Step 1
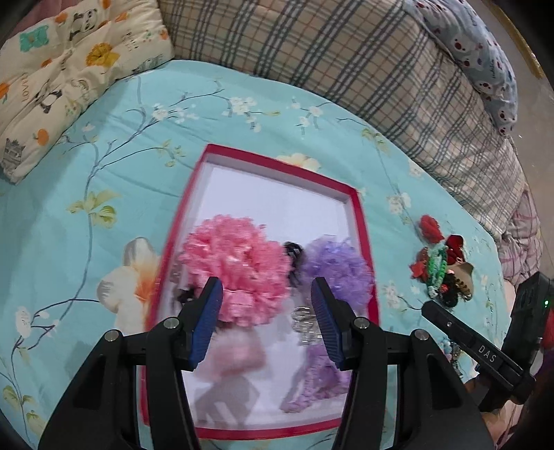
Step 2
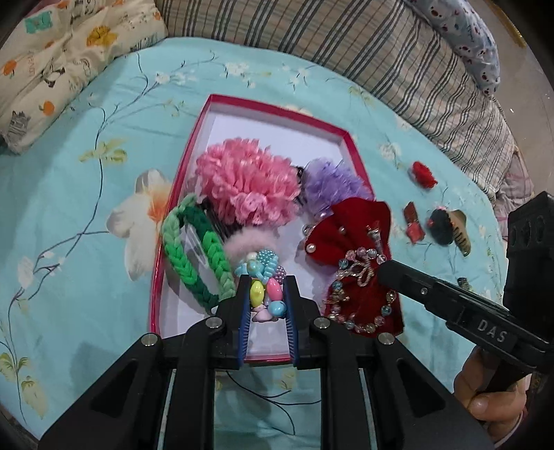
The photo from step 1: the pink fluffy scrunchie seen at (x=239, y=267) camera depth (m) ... 0.155
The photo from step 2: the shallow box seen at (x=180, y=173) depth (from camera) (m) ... 0.169
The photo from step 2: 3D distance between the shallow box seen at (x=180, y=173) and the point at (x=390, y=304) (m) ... 0.211
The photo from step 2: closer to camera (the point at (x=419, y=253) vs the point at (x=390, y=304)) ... point at (x=390, y=304)
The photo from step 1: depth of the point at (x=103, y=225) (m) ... 0.172
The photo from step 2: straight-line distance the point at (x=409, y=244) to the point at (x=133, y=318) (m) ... 0.344
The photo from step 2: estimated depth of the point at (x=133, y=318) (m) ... 0.122
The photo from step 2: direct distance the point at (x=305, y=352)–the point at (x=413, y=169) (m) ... 0.433
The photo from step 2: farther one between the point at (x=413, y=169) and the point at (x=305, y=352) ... point at (x=413, y=169)
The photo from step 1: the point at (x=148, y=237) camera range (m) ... 0.185
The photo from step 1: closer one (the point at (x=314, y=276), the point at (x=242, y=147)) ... point at (x=314, y=276)
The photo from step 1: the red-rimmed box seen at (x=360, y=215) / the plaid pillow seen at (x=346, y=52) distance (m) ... 0.316
